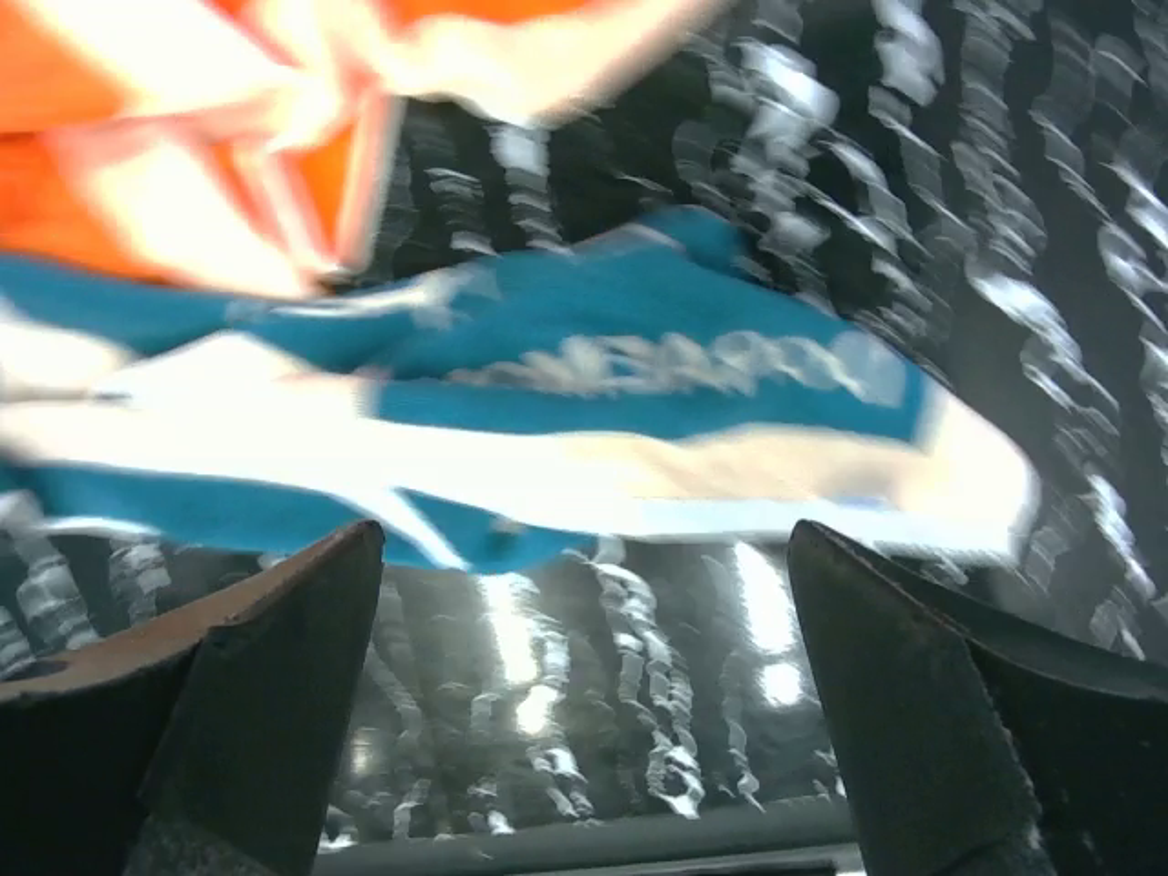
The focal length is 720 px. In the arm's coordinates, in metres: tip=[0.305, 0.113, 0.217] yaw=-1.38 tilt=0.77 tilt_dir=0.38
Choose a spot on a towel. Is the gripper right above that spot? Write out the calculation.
Towel: at (513, 409)
Spot straight below the gripper: (657, 447)
Gap right in the image ≈ -0.058 m
Gap up in the image ≈ 0.018 m
Image right, in the arm's axes = (cos(yaw), sin(yaw)) = (cos(-1.38), sin(-1.38)) = (0.190, -0.982)
Image up, in the arm's axes = (-sin(yaw), cos(yaw)) = (0.982, 0.190)
Move = gap right × image right + gap up × image up = -0.058 × (0.190, -0.982) + 0.018 × (0.982, 0.190) = (0.007, 0.060) m
Goal = tip + move = (0.305, 0.113) + (0.007, 0.060) = (0.312, 0.173) m
Distance to move = √(0.007² + 0.060²) = 0.060 m
Lined up (within 0.02 m)? 0.060 ≥ 0.02, so no
